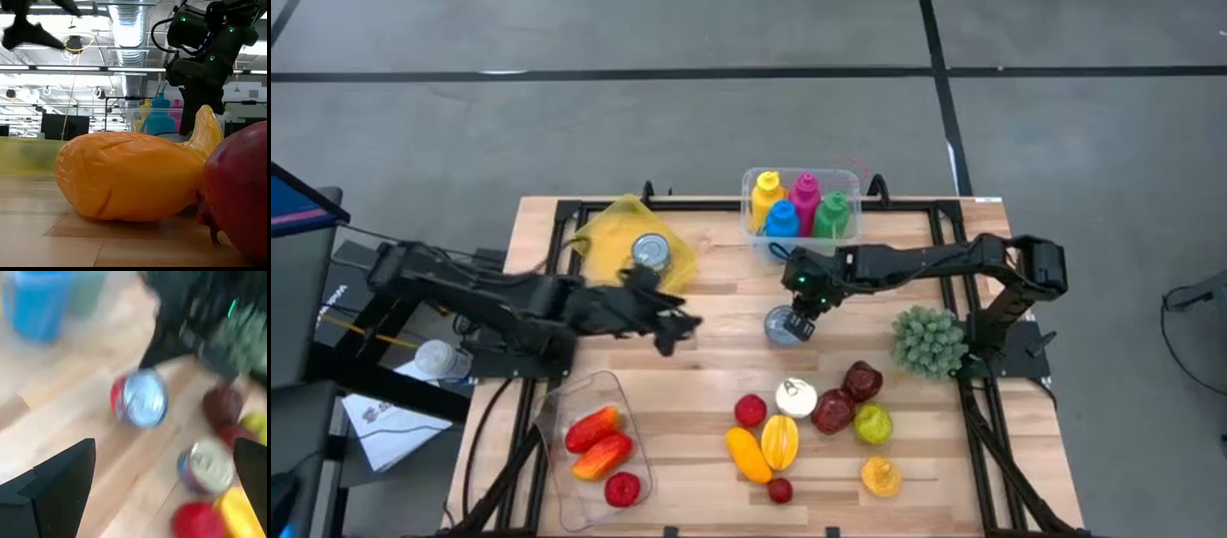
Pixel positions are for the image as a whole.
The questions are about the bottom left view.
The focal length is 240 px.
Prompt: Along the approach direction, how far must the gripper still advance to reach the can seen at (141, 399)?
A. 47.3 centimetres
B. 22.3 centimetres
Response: B

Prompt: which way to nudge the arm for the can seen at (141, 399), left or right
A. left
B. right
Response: A

